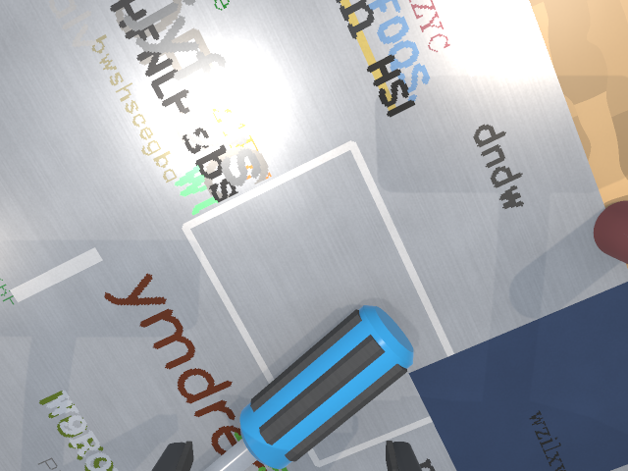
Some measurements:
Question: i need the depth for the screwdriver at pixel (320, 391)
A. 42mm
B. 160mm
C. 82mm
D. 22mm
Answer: B. 160mm

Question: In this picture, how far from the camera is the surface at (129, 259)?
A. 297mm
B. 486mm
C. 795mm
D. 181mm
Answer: D. 181mm

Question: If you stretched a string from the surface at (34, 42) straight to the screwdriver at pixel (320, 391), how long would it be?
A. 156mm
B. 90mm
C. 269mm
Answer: A. 156mm

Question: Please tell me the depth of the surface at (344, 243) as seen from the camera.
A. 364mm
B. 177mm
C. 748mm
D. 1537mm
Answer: B. 177mm

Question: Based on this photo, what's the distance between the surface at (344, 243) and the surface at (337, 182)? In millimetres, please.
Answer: 23mm

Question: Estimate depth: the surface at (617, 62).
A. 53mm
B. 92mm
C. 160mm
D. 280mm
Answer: C. 160mm

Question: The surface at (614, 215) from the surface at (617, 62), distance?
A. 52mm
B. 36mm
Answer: A. 52mm

